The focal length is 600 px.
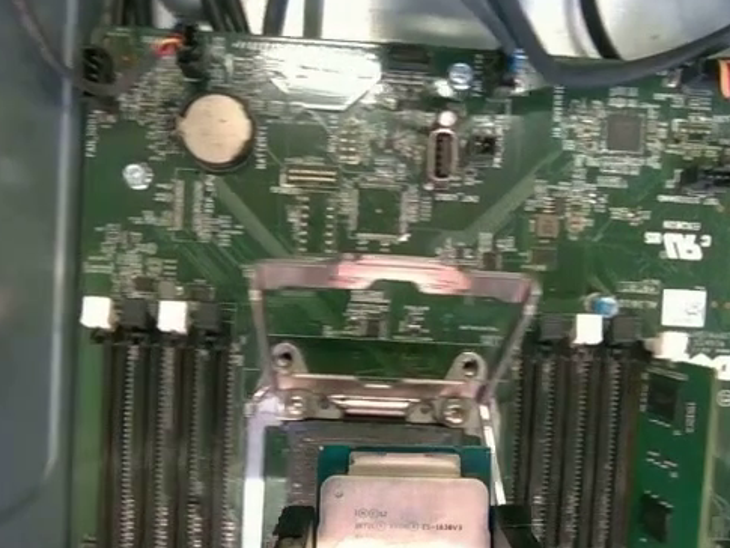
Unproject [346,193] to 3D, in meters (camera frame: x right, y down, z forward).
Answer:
(-0.005, -0.024, 0.181)

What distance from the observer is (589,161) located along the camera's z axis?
0.183 m

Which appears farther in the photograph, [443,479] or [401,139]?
[401,139]

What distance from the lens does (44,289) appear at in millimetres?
165

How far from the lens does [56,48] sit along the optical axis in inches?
6.53

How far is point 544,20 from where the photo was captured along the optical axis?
0.196 meters

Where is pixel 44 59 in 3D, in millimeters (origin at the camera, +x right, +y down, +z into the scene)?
(-85, -57, 159)

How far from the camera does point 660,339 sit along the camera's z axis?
164mm

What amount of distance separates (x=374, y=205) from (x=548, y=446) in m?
0.090

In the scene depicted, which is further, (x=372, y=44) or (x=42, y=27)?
(x=372, y=44)

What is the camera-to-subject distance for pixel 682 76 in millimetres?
182

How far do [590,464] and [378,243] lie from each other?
0.093m

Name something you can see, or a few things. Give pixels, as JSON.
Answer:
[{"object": "cpu cover", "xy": [377, 276]}]

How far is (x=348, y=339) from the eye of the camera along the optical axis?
0.591 feet

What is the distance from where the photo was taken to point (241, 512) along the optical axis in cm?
17.8

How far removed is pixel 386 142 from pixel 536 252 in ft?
0.185

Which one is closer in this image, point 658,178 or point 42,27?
point 42,27

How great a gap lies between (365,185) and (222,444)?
0.291ft
